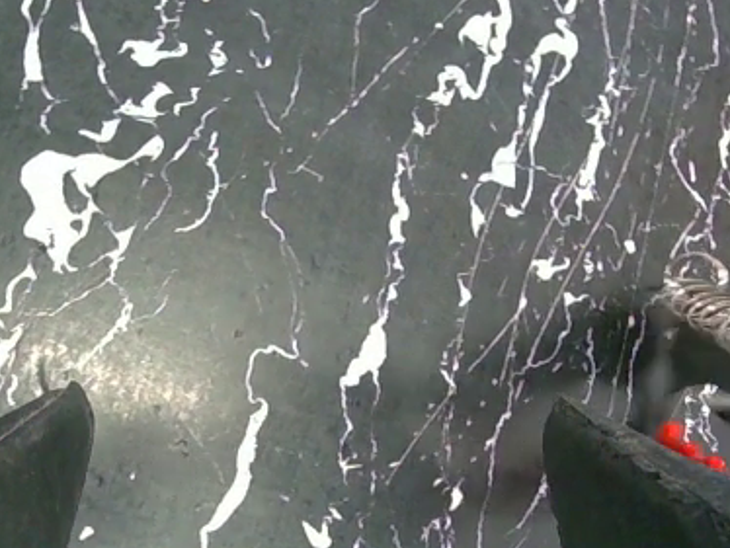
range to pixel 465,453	310 millimetres
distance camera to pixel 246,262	276 millimetres
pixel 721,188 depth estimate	414 millimetres
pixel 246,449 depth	265 millimetres
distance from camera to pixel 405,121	320 millimetres
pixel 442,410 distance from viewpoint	307 millimetres
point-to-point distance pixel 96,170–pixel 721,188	320 millimetres
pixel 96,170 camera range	254 millimetres
